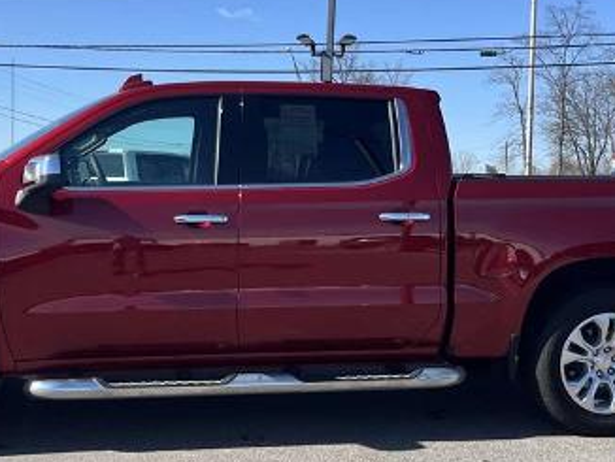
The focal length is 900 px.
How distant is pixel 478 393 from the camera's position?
248 inches

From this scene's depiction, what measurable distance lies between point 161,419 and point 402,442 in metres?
1.45

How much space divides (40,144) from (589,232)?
3.05 meters

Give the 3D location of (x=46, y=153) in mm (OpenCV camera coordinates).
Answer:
(-1373, -406, 4667)

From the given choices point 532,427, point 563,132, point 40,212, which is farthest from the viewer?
point 563,132

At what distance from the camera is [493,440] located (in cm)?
521

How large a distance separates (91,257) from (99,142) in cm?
64

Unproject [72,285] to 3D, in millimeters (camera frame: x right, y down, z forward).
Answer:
(-1217, 284, 4625)

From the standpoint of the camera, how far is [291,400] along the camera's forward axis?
5.99 m

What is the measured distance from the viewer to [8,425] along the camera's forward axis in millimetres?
5283

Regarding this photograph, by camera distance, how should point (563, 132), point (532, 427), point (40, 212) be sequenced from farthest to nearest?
1. point (563, 132)
2. point (532, 427)
3. point (40, 212)

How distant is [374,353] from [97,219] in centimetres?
169

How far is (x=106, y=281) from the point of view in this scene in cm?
464

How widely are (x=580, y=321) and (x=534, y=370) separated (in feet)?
1.23

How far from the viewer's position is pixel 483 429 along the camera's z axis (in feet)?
17.8

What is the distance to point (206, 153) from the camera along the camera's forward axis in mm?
4912

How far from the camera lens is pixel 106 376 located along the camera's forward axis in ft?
15.6

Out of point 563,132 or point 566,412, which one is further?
point 563,132

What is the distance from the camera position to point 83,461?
4666mm

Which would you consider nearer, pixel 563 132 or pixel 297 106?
pixel 297 106

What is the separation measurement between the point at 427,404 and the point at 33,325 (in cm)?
264

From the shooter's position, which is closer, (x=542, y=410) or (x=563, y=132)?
(x=542, y=410)

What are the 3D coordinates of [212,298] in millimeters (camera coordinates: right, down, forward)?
(-504, 358, 4751)
